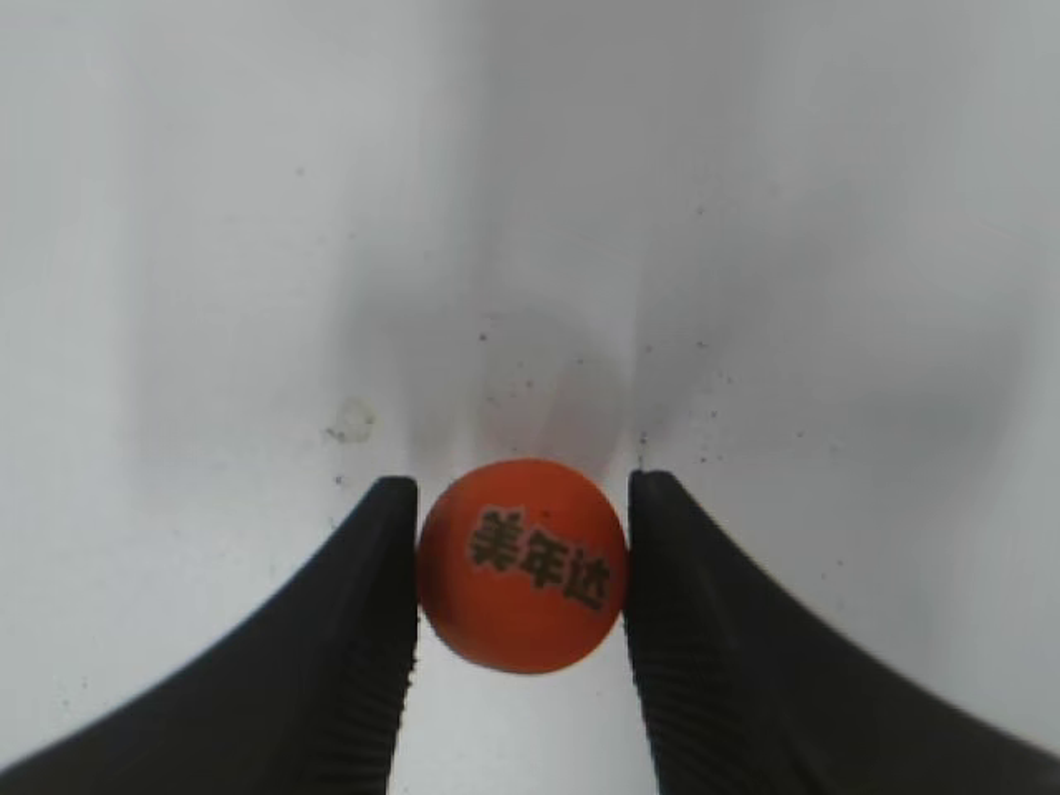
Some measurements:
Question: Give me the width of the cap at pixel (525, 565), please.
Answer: 2.8 centimeters

